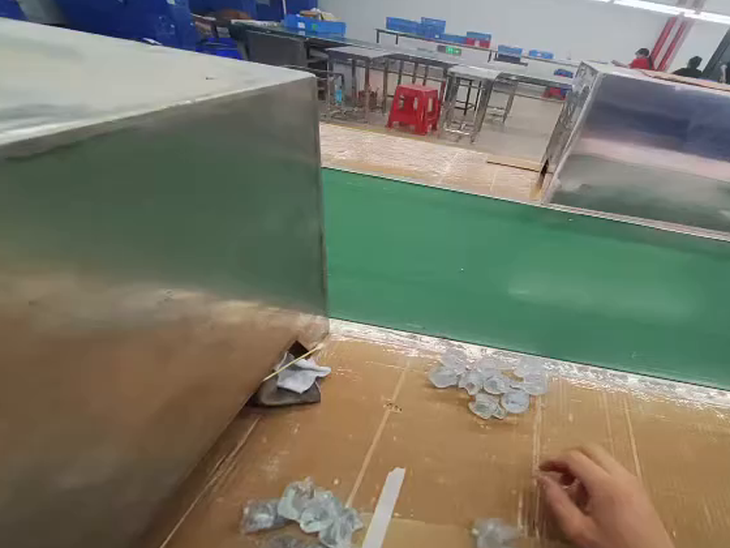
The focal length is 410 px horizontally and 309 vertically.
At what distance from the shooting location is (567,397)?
1.515 feet

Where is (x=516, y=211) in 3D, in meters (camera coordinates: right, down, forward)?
(0.394, -0.217, 0.997)

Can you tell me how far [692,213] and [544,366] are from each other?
80.7 centimetres

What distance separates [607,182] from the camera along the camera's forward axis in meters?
0.94

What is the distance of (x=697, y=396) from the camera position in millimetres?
456

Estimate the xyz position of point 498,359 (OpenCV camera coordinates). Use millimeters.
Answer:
(171, 145, 503)

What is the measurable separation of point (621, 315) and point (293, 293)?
96.6 cm

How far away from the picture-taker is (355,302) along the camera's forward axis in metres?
1.21

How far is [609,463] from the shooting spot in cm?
32.2

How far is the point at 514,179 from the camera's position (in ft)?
3.53

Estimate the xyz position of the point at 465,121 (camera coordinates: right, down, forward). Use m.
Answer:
(0.963, -1.941, 3.734)

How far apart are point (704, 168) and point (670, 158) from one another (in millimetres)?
88

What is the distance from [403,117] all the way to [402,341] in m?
3.68

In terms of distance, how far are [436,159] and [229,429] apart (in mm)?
1010

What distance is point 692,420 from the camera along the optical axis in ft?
1.39

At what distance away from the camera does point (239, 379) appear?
37.8 cm

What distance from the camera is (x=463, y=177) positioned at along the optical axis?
1057 mm
